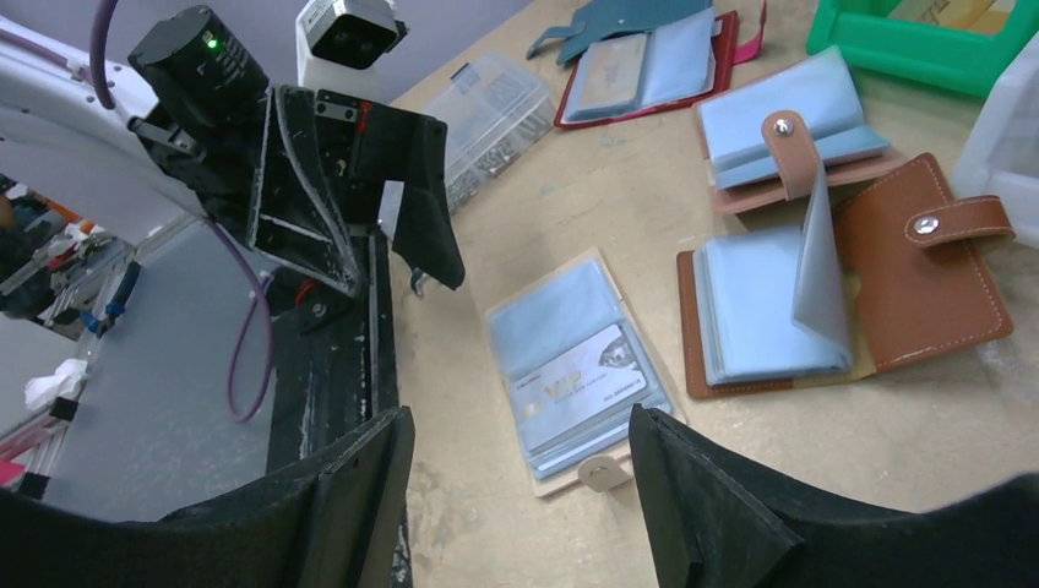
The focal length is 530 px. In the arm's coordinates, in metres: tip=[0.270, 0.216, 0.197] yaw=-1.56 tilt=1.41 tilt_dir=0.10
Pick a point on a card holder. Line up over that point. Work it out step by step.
Card holder: at (914, 233)
Going straight down, the gripper lands at: (692, 557)
Error right in the image ≈ 0.146 m
Error up in the image ≈ 0.116 m
Image right, in the arm's axes = (cos(yaw), sin(yaw)) = (cos(-1.56), sin(-1.56)) = (0.011, -1.000)
Image up, in the arm's axes = (-sin(yaw), cos(yaw)) = (1.000, 0.011)
Move = error right × image right + error up × image up = 0.146 × (0.011, -1.000) + 0.116 × (1.000, 0.011) = (0.118, -0.145) m
Target = tip + move = (0.270, 0.216) + (0.118, -0.145) = (0.388, 0.071) m
Length of the move = √(0.118² + (-0.145)²) = 0.187 m
Lined up before the move (within 0.02 m)? 0.187 ≥ 0.02, so no
